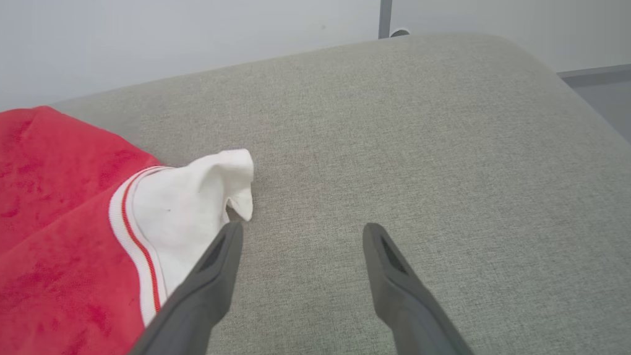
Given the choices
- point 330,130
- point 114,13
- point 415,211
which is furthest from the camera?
point 114,13

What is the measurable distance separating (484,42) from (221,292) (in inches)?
16.37

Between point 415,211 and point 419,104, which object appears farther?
point 419,104

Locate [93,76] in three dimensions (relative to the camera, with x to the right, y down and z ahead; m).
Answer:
(-0.400, -0.183, 0.528)

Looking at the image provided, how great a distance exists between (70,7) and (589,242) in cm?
67.5

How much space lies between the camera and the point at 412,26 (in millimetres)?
637

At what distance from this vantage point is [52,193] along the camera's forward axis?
223 mm

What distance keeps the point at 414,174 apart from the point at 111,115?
0.321 meters

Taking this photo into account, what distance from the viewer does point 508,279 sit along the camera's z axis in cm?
19.0

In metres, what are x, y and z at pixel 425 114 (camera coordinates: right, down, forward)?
(0.100, -0.057, 0.286)

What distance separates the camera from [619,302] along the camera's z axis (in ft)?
0.584

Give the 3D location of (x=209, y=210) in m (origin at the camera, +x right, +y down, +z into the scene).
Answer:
(-0.063, 0.020, 0.182)

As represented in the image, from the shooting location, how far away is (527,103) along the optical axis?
0.293 metres

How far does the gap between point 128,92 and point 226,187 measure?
26.2cm

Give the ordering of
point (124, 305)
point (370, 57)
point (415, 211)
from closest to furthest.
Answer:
point (124, 305) → point (415, 211) → point (370, 57)

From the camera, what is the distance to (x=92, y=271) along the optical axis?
0.620 feet

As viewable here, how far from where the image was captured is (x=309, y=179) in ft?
0.798

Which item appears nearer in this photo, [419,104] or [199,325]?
[199,325]

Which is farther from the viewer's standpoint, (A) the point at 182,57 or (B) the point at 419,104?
(A) the point at 182,57

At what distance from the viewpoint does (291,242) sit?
21.2cm

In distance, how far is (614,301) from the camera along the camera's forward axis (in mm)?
178

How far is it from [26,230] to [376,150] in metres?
0.275

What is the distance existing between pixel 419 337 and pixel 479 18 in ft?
2.474
